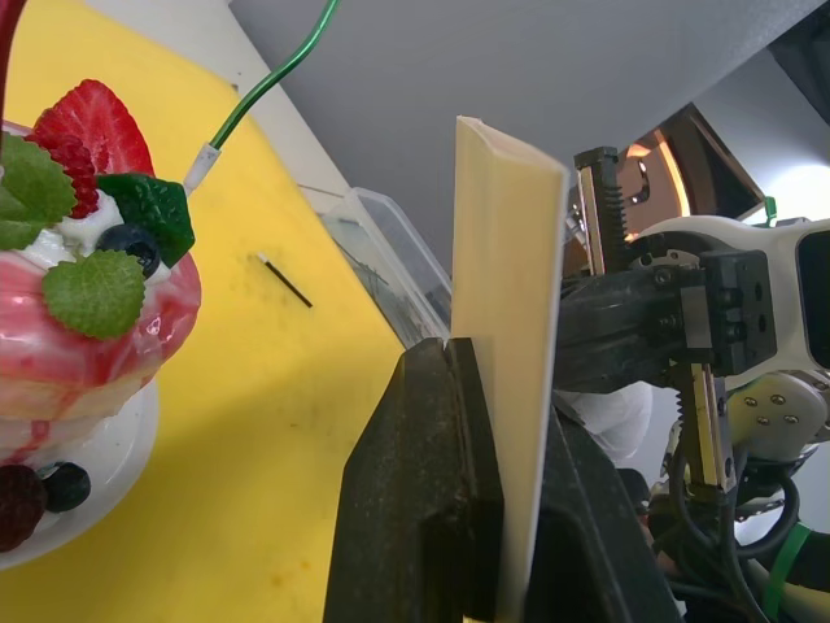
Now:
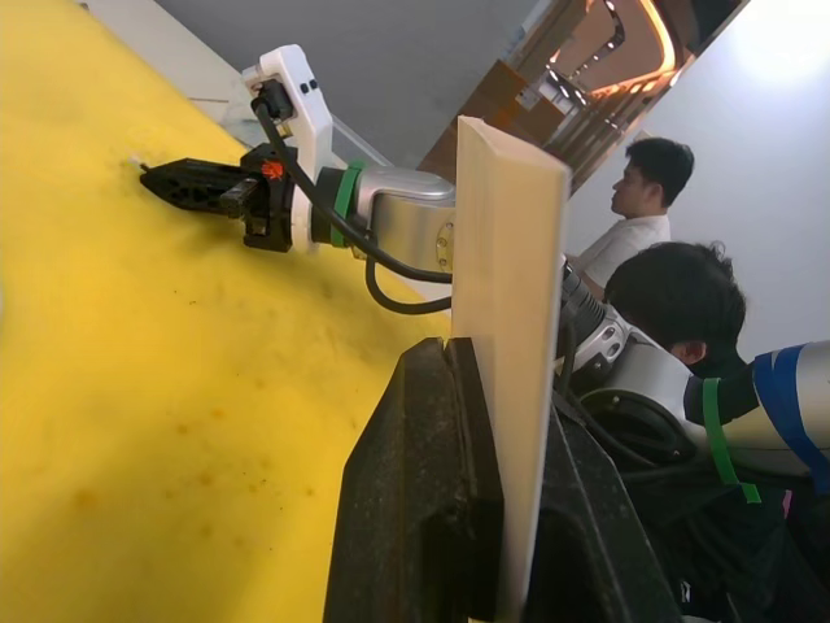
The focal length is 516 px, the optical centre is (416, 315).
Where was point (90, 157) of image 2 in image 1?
[225, 246]
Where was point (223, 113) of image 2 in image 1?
[323, 208]
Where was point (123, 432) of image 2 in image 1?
[232, 578]
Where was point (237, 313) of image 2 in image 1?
[326, 440]
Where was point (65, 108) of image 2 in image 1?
[211, 190]
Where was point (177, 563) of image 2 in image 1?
out of view
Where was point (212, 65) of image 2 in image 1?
[312, 150]
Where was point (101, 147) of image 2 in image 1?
[234, 235]
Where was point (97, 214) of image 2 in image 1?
[227, 312]
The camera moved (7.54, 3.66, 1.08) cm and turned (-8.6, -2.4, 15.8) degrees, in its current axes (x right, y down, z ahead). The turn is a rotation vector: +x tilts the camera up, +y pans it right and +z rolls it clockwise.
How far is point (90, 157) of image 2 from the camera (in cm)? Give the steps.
Match in image 1: (225, 246)
Lens distortion: small
Without the rotation = (225, 246) rotated by (8.6, 2.4, -15.8) degrees = (223, 221)
Disparity in x = 223 - 90 = 133 px
Pixels from centre = 223 - 416 = -193 px
Depth = (focal length * move right - pixels from centre * move ahead) / disparity = (516 * 7.54 - (-193) * 1.08) / 133 = (3890.64 - (-208.44)) / 133 = 4099.08 / 133 = 30.8 cm
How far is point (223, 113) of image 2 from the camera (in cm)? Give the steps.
Match in image 1: (323, 208)
Lens distortion: small
Without the rotation = (323, 208) rotated by (8.6, 2.4, -15.8) degrees = (305, 154)
Disparity in x = 305 - 223 = 82 px
Pixels from centre = 305 - 416 = -111 px
Depth = (focal length * move right - pixels from centre * move ahead) / disparity = (516 * 7.54 - (-111) * 1.08) / 82 = (3890.64 - (-119.88)) / 82 = 4010.52 / 82 = 48.9 cm
